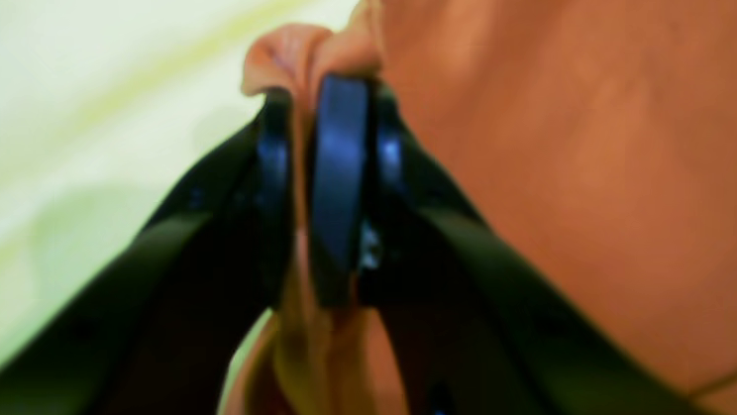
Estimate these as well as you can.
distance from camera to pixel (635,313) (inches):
7
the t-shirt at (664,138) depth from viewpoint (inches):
8
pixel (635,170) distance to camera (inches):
8
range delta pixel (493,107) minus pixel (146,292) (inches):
5
